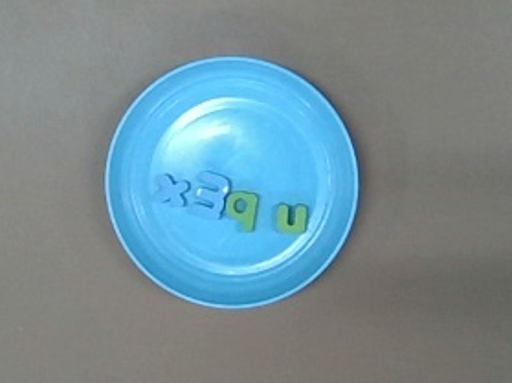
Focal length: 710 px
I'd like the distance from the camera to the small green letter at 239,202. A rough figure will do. 58 centimetres.
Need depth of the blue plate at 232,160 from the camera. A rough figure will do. 58 centimetres.
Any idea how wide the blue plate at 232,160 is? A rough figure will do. 20 centimetres.
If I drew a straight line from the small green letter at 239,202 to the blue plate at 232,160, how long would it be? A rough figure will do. 3 centimetres.
